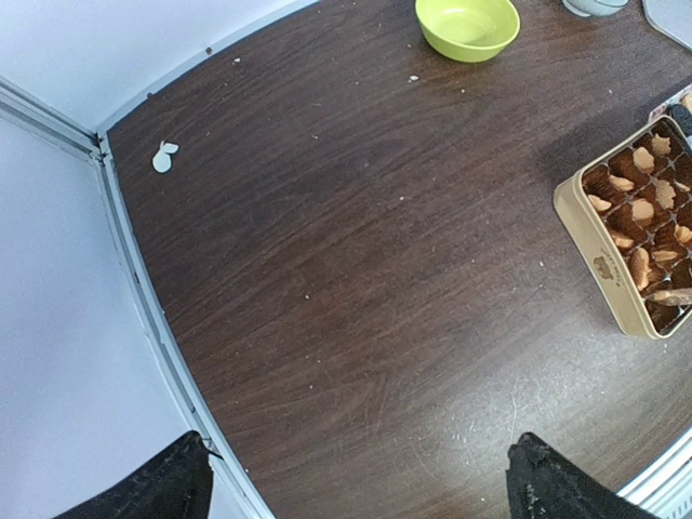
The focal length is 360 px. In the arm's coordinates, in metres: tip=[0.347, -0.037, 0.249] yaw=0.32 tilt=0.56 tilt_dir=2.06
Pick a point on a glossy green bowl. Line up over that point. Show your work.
Glossy green bowl: at (469, 31)
Spot straight below the gripper: (385, 362)
Offset right in the picture ≈ 0.104 m
Offset up in the picture ≈ 0.364 m
Picture right, in the arm's axes = (cos(yaw), sin(yaw)) = (cos(0.32), sin(0.32)) = (0.949, 0.315)
Picture up, in the arm's axes = (-sin(yaw), cos(yaw)) = (-0.315, 0.949)
Move = offset right * picture right + offset up * picture up = 0.104 * (0.949, 0.315) + 0.364 * (-0.315, 0.949) = (-0.016, 0.378) m
Goal = tip + move = (0.347, -0.037) + (-0.016, 0.378) = (0.331, 0.341) m
Length of the move = sqrt((-0.016)^2 + 0.378^2) = 0.378 m
Already lined up (within 0.02 m)? 0.378 >= 0.02, so no
